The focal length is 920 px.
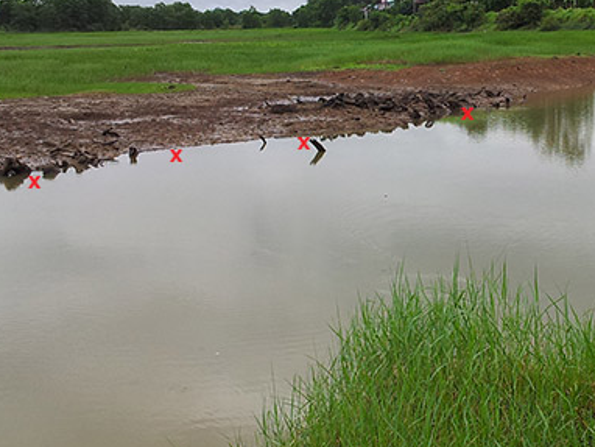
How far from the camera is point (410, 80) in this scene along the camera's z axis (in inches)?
1202

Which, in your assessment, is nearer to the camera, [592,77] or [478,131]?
[478,131]

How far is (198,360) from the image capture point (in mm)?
6817

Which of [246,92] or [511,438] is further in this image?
[246,92]

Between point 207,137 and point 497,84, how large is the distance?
13.1 metres

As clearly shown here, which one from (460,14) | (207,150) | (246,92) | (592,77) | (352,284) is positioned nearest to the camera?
(352,284)

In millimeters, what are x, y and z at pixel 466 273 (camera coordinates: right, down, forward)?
(1538, 457, 8321)

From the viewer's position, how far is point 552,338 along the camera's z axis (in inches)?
188

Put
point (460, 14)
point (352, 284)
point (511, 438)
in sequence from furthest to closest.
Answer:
point (460, 14)
point (352, 284)
point (511, 438)

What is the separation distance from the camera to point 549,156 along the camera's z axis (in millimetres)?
15478

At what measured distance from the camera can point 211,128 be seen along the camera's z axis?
68.3ft

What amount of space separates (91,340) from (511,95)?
21.9 m

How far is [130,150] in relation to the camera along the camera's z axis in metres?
17.6

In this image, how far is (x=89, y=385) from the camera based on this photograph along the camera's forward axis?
656 centimetres

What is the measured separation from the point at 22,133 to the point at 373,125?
24.1ft

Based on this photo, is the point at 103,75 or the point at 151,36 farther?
the point at 151,36

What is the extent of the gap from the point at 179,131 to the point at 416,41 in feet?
95.1

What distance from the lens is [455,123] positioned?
2159cm

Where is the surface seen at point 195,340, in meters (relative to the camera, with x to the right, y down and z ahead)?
(-0.74, 0.87, 7.25)

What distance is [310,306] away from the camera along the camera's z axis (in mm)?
7814

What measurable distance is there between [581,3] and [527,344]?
7310cm

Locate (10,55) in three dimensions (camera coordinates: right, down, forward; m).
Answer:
(-11.98, -7.21, 41.48)

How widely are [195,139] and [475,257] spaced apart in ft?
37.7
